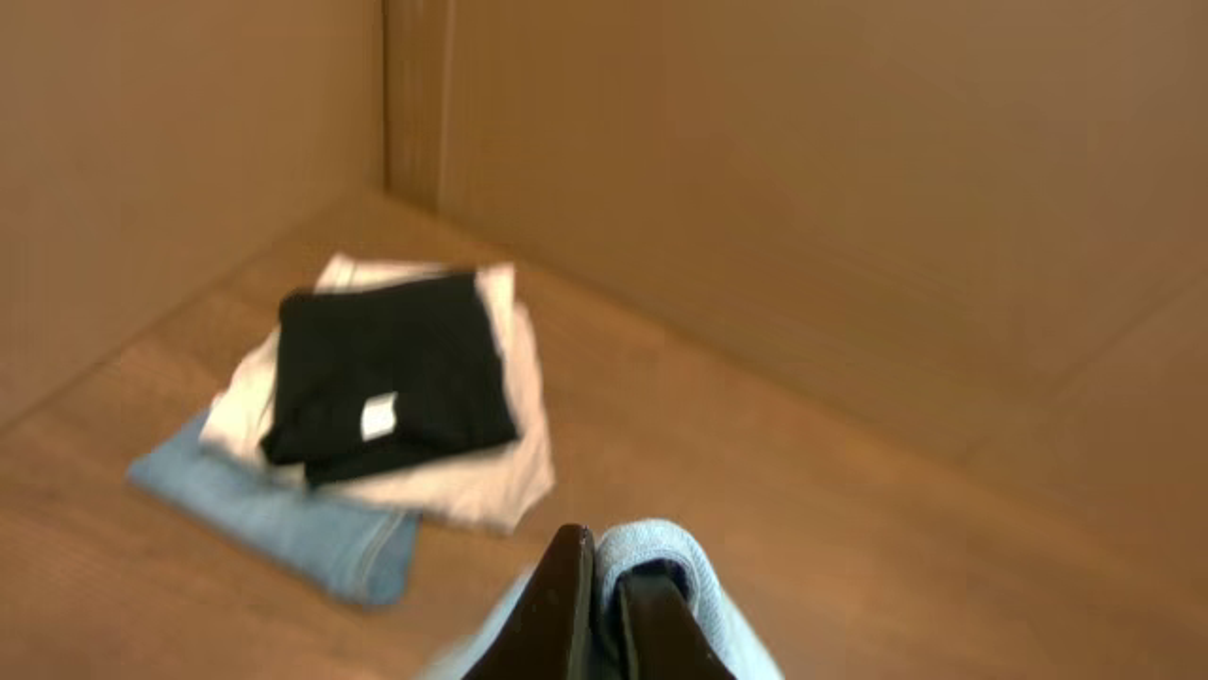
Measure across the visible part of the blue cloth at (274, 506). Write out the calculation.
Real span ≈ 25.6 cm
Opposite edges: (155, 449), (407, 570)
Span in the image = √((407 − 155)² + (570 − 449)²) = 280 px
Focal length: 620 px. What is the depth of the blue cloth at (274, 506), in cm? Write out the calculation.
Distance = focal length × real span ÷ span in the image = 620 × 25.6 ÷ 280 = 56.7 cm
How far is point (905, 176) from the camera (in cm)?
62.0
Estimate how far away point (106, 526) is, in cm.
51.6
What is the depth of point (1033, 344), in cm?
67.7
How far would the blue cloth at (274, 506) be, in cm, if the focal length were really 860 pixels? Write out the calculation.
Distance = focal length × real span ÷ span in the image = 860 × 25.6 ÷ 280 = 78.6 cm
